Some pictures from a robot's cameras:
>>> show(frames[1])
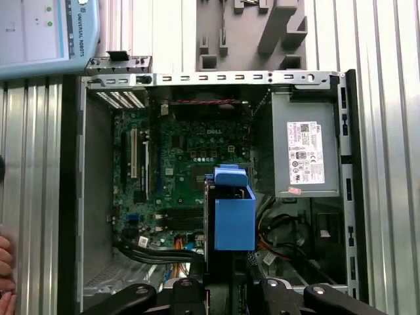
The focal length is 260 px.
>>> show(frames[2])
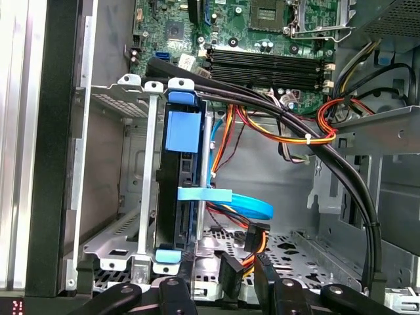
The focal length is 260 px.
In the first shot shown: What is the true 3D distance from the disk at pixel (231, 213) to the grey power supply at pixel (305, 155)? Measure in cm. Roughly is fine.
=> 23 cm
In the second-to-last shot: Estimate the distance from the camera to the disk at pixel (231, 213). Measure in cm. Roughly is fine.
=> 12 cm
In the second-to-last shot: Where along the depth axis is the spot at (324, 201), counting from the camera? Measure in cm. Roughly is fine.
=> 36 cm
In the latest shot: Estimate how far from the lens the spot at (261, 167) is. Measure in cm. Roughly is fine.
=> 33 cm
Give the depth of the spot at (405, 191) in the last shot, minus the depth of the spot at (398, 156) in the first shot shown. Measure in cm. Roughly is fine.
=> -23 cm
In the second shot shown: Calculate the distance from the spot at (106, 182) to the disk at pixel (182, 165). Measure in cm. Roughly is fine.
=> 12 cm
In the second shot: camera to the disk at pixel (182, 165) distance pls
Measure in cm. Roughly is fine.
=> 18 cm
